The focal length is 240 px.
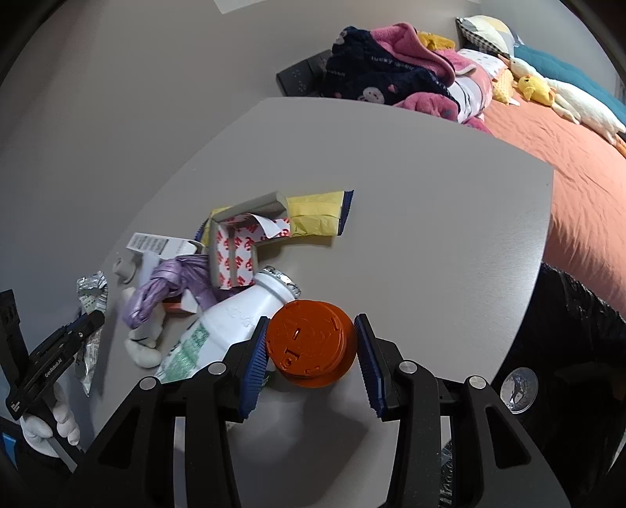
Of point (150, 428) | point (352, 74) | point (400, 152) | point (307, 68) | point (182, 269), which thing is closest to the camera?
point (150, 428)

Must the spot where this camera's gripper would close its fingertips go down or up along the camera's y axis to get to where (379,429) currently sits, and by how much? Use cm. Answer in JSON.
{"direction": "down", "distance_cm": 5.9}

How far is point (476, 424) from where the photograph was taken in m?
0.045

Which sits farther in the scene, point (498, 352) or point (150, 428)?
point (498, 352)

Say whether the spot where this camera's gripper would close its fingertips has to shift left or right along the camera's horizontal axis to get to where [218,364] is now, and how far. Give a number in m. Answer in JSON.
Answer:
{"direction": "left", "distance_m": 0.036}

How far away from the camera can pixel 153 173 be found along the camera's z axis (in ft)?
1.085

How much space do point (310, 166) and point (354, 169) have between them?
0.049 metres

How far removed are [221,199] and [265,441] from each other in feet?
0.809

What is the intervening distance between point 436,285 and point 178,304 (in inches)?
7.67

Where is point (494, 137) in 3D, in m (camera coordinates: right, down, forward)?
(0.197, -0.136, 0.178)

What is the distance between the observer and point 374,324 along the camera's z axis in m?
0.141

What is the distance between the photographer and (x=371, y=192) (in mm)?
192

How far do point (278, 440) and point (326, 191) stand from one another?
20.0 centimetres

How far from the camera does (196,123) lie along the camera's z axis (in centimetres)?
33.8

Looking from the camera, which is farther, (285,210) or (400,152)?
(400,152)

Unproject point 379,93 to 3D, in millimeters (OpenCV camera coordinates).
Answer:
(119, -306, 343)

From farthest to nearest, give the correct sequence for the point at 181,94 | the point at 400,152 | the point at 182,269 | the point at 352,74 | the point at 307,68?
1. the point at 307,68
2. the point at 352,74
3. the point at 181,94
4. the point at 400,152
5. the point at 182,269

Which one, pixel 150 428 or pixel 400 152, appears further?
pixel 400 152

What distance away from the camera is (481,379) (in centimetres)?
6.2

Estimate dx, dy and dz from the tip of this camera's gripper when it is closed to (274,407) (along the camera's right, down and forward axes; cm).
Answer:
(-2.6, 5.7, 0.4)

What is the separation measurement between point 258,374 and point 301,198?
14.3 cm

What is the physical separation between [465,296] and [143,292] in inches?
8.32

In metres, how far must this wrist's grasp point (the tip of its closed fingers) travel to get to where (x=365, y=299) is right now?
0.041

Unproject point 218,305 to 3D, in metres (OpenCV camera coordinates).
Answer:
(-0.059, 0.027, 0.140)

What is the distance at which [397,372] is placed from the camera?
0.239 feet

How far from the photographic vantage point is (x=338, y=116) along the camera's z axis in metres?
0.271

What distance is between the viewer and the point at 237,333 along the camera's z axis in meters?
0.125
